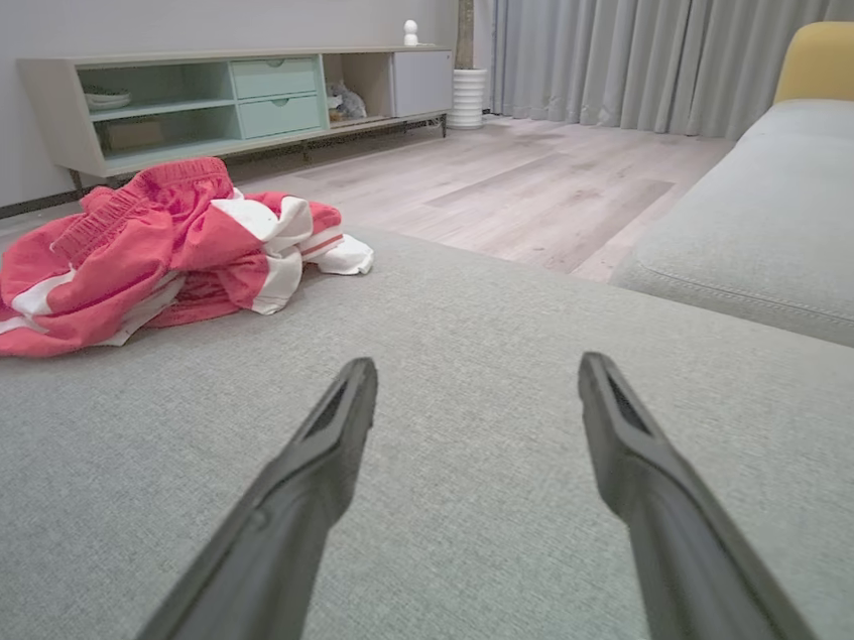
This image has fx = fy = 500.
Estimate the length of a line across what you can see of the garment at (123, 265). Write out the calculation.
Actual size ≈ 10.7 cm
Opposite edges: (107, 187), (137, 330)
Apparent size = sqrt((137 - 107)^2 + (330 - 187)^2) = 146 px
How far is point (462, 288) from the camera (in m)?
0.415
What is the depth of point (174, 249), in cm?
35.7
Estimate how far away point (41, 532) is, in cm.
22.3
